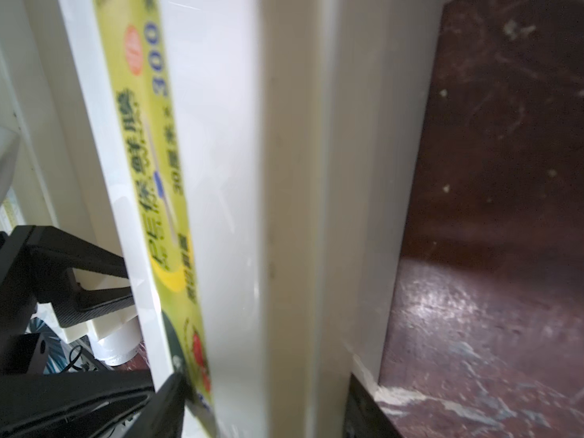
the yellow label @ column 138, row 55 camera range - 5.2 cm
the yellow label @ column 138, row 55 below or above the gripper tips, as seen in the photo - above
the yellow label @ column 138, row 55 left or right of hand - left
